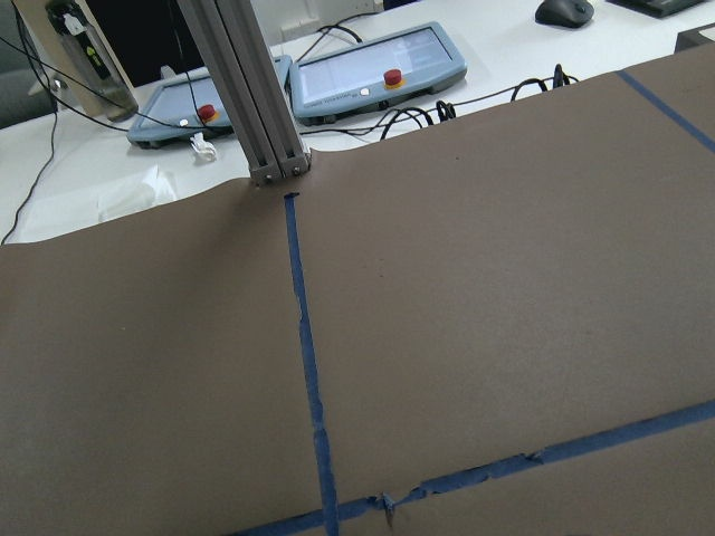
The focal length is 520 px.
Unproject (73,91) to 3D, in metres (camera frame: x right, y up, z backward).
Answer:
(-0.573, 0.352, -1.034)

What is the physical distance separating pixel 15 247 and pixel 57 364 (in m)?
0.239

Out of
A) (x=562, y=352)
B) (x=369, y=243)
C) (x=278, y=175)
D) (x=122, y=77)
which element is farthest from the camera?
(x=122, y=77)

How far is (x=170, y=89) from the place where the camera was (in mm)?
1048

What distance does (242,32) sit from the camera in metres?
0.471

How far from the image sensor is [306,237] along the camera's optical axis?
51.4 centimetres

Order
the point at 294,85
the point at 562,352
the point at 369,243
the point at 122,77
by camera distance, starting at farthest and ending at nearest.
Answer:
the point at 122,77, the point at 294,85, the point at 369,243, the point at 562,352

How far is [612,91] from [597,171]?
0.146 m

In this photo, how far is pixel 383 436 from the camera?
13.77 inches

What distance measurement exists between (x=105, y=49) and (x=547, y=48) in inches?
32.41

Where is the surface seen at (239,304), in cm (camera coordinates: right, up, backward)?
(-10.9, -3.5, -47.0)

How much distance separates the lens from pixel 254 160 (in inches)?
22.10

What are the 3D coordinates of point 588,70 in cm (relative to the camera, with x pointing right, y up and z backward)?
(35.6, 30.4, -80.2)

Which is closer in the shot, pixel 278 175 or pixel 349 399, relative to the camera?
pixel 349 399

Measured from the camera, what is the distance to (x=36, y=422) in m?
0.427

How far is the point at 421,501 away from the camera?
0.315 meters

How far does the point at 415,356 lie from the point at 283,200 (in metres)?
0.259

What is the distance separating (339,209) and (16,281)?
37.2cm

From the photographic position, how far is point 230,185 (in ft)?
1.994

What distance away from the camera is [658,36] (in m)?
0.827

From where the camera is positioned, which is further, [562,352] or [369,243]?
[369,243]

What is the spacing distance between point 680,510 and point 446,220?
0.286 metres

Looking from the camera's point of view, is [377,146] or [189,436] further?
[377,146]
